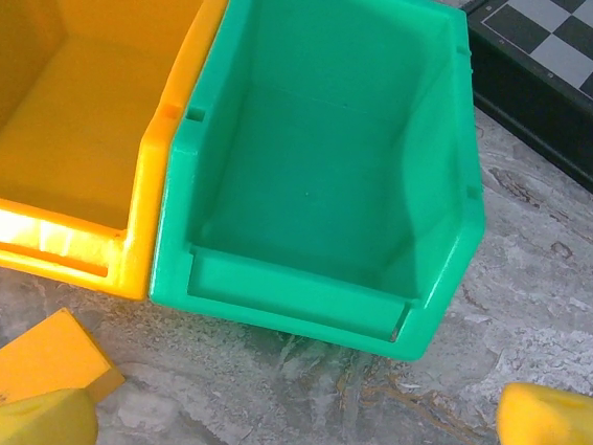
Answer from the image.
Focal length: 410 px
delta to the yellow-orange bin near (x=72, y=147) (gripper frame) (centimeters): 12.1 to the left; 2.9 up; 15.7 forward
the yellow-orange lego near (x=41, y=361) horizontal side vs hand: left
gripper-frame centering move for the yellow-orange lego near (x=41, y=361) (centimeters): 9.4 to the left; 2.9 down
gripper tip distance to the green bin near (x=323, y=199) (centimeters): 16.1
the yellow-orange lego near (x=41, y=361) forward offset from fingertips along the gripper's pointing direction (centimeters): 4.9
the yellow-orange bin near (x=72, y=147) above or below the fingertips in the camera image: above
